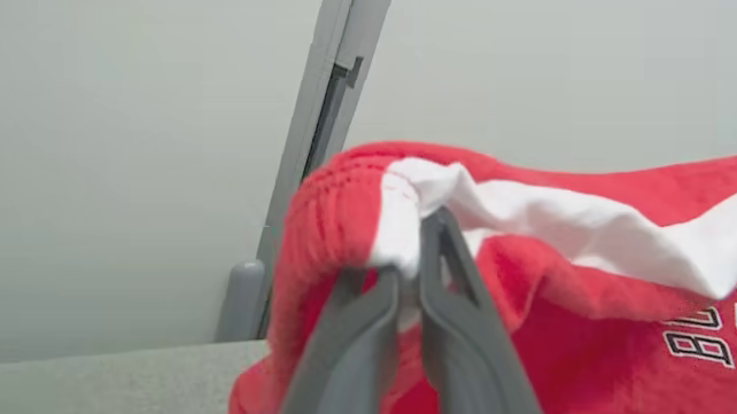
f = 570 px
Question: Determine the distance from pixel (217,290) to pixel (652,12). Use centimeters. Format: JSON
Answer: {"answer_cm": 63.6}

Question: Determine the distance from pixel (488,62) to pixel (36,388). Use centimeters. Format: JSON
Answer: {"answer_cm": 51.5}

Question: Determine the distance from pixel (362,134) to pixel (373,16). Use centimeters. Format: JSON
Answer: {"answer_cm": 13.0}

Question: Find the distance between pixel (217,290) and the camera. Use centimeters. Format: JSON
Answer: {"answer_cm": 67.5}

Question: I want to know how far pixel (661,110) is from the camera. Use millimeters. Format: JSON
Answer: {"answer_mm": 772}

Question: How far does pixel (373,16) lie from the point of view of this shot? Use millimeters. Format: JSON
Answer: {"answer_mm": 560}

